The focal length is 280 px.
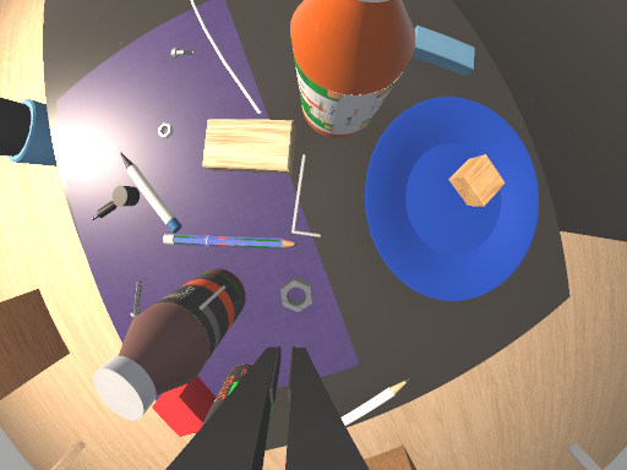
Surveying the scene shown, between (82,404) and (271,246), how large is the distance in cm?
195.7

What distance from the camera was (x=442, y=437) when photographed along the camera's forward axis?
43.05 inches

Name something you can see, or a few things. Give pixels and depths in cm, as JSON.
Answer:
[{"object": "bottle", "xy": [170, 343], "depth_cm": 12.8}, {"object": "hex key", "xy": [296, 203], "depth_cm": 24.1}, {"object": "block", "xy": [250, 146], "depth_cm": 21.1}, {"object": "marker", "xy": [372, 403], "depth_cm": 25.6}, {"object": "pencil", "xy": [228, 241], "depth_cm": 24.0}, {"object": "plate", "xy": [435, 212], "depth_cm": 24.0}]

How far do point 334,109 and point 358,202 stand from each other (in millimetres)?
98

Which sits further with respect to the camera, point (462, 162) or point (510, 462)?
point (510, 462)

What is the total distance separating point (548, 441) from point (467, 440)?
898 millimetres

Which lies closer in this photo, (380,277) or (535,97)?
(380,277)

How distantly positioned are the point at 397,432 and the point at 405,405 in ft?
0.593

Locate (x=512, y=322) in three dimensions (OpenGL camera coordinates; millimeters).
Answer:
(225, -99, -255)

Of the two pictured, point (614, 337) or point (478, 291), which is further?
point (614, 337)

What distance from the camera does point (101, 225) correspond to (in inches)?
9.80

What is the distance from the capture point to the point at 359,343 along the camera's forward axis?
0.258 m

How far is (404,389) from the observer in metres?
0.265

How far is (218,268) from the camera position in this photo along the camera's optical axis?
251mm

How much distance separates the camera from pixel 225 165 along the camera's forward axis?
21.3 centimetres

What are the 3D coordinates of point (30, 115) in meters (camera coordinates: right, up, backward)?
(-0.369, 0.155, -0.212)

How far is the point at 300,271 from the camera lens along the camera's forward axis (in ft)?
0.822

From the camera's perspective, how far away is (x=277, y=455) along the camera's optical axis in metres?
1.111
